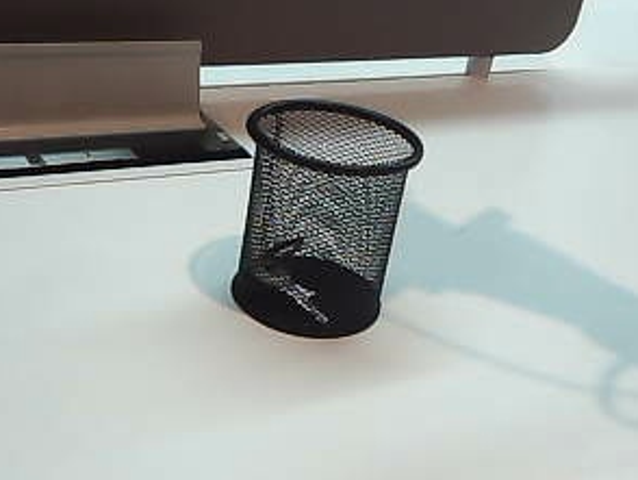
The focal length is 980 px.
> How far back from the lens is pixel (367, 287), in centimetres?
Approximately 52.0 cm.
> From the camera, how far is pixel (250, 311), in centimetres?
I'd estimate 52.2 cm.
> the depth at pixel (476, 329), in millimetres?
Close to 545 mm.
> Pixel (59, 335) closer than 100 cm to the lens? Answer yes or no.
Yes
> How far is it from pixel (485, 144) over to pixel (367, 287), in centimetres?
32.0 cm
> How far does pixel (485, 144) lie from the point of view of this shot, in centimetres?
I'd estimate 80.4 cm.
